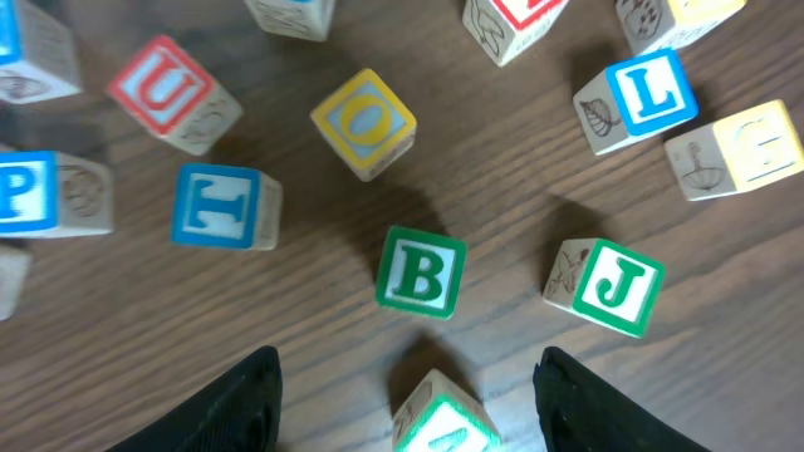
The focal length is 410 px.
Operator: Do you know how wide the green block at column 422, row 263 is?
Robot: ~30 mm
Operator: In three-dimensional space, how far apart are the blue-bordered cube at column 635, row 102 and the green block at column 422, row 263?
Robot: ~106 mm
